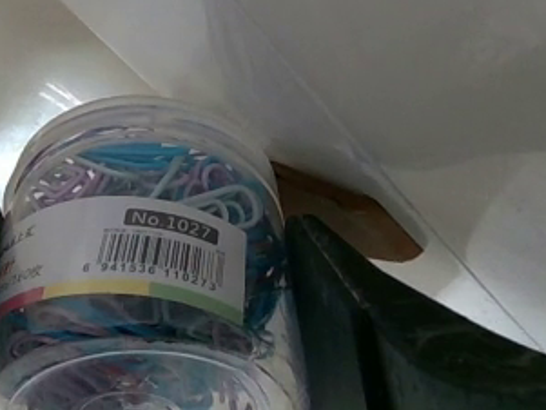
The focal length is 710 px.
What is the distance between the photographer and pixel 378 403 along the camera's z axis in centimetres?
9.5

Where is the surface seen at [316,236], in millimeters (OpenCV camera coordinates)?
(7, 5, 131)

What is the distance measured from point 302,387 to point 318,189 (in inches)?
1.69

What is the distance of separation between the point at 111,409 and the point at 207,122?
0.178ft

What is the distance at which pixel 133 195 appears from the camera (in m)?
0.118

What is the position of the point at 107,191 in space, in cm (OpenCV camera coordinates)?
(-2.8, -0.2, 11.9)

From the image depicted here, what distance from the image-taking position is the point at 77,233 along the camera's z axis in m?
0.114

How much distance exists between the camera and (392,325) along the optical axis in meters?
0.091

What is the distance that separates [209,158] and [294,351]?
36mm

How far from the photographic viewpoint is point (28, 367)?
107 mm

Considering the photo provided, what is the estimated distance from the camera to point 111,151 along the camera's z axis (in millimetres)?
124

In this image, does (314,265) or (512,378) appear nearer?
(512,378)

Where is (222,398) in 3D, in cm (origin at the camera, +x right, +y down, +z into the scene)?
(-0.8, 3.0, 11.4)

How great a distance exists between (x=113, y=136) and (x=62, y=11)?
11.9cm

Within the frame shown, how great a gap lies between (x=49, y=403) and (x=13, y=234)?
0.030 metres

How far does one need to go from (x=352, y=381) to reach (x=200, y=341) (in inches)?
0.89

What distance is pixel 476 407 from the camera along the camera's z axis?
0.213 ft

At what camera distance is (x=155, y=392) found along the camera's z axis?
11.2 centimetres

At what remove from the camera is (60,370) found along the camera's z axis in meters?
0.107
